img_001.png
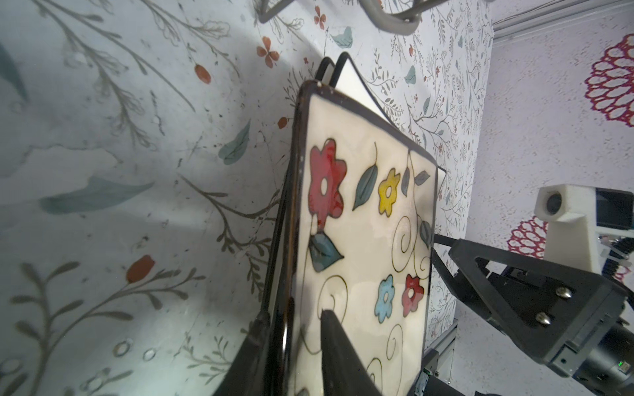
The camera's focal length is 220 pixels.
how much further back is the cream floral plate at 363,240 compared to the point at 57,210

approximately 64 millimeters

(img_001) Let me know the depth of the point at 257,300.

approximately 135 millimeters

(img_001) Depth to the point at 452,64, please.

approximately 363 millimeters

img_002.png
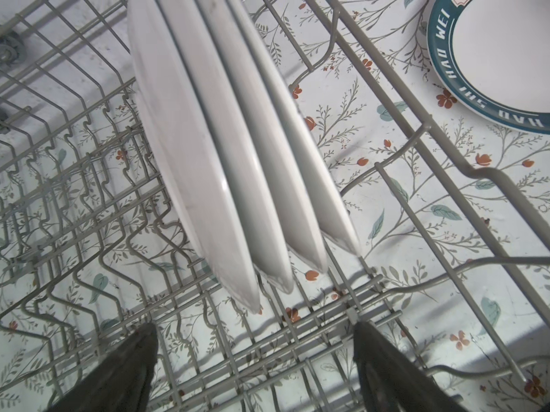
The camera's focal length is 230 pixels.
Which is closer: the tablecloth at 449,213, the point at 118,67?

the tablecloth at 449,213

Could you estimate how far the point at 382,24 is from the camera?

approximately 249 millimeters

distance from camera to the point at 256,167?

approximately 65 millimeters

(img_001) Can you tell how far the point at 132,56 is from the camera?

approximately 85 millimeters

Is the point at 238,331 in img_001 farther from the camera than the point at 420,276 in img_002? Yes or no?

no

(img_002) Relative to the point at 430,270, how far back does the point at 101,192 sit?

approximately 54 millimeters

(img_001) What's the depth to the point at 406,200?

approximately 184 millimeters

